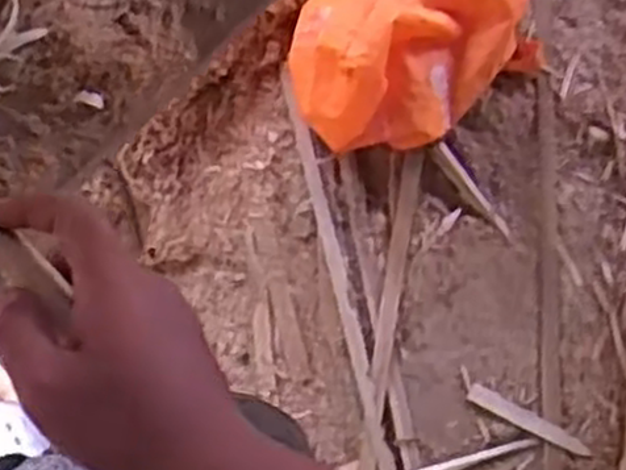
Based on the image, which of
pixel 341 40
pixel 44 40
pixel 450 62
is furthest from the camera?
pixel 450 62

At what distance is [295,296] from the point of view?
1.359m

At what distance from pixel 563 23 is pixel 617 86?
12.3cm

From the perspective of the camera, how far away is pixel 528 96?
153.8cm

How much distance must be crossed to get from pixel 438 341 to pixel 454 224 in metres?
0.174

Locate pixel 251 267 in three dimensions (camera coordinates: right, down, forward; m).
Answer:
(-0.080, 0.043, 1.347)

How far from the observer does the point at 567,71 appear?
1548 millimetres

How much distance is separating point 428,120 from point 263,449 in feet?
3.493

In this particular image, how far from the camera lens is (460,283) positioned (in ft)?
4.729

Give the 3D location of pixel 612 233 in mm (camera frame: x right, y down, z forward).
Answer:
(424, -1, 1506)

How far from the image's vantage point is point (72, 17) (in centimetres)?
59.7

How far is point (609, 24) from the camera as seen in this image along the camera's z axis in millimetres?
1586

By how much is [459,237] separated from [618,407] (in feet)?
1.018

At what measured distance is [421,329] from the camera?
54.68 inches

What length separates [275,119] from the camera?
4.658ft

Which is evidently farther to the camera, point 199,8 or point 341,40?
point 341,40

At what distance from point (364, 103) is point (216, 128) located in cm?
20.1

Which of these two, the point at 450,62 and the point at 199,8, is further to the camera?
the point at 450,62

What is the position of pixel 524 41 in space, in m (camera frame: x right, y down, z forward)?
(0.308, -0.283, 1.546)

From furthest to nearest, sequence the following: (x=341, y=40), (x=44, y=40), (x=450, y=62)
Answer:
(x=450, y=62), (x=341, y=40), (x=44, y=40)

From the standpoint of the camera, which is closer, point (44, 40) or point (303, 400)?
point (44, 40)

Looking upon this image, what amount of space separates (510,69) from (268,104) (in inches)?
14.60

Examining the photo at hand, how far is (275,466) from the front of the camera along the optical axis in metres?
0.376
